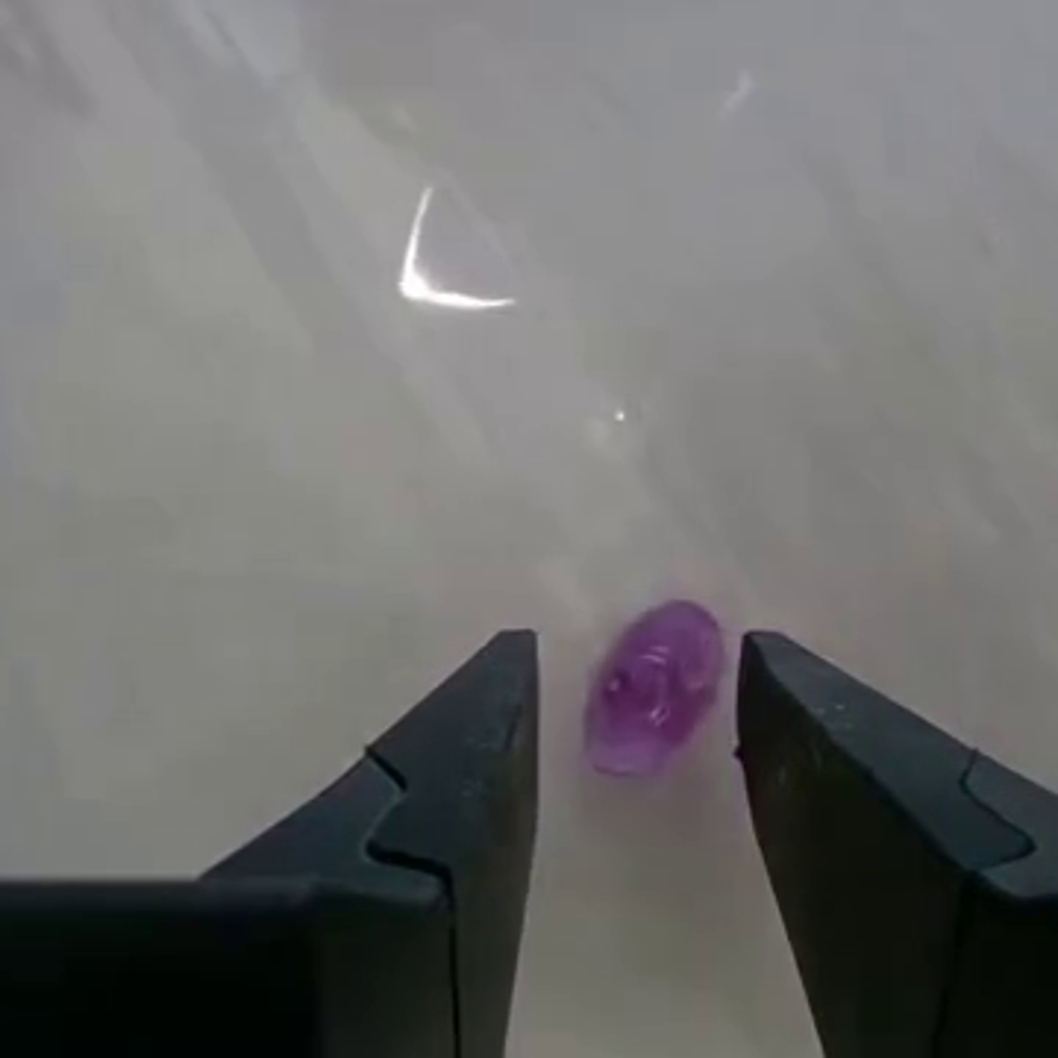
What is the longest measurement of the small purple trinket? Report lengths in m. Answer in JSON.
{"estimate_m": 0.025}
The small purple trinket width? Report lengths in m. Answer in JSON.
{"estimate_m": 0.015}
